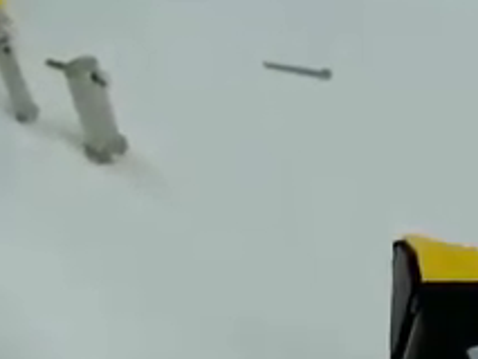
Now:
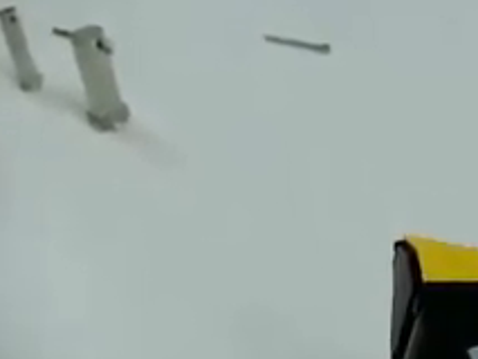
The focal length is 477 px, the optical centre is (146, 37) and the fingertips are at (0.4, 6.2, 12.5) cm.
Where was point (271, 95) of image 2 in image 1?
[269, 122]
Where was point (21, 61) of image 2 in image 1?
[15, 92]
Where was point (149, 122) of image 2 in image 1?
[146, 153]
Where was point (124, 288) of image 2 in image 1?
[122, 319]
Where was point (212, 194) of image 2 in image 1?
[210, 225]
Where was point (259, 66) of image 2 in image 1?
[257, 93]
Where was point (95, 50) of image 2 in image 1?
[90, 82]
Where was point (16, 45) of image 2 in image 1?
[10, 77]
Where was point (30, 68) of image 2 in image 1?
[25, 99]
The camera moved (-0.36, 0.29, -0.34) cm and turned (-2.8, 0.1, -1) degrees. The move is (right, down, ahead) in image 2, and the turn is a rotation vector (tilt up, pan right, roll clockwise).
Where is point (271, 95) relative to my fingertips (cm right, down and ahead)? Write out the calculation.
Match in image 1: (269, 122)
Lens distortion: small
Without the rotation = (269, 122) rotated by (2.8, -0.1, 1) degrees = (266, 100)
Shift in x = 266 - 271 = -5 px, too small to triangulate
Estimated depth ~ 29.5 cm
Right of the camera ~ 7.9 cm
Down from the camera ~ 3.7 cm
Offset = (right, down, depth) - fingertips = (7.9, 3.7, 29.5) - (0.4, 6.2, 12.5) = (7.5, -2.5, 17.0) cm
Would the fingertips close on that exact spot? no
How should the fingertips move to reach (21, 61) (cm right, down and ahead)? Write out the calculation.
Match in image 1: (15, 92)
Lens distortion: small
Without the rotation = (15, 92) rotated by (2.8, -0.1, 1) degrees = (14, 66)
Shift in x = 14 - 21 = -7 px, too small to triangulate
Estimated depth ~ 33.6 cm
Right of the camera ~ -9.1 cm
Down from the camera ~ 1.7 cm
Offset = (right, down, depth) - fingertips = (-9.1, 1.7, 33.6) - (0.4, 6.2, 12.5) = (-9.5, -4.5, 21.1) cm
Would the fingertips close on that exact spot? no
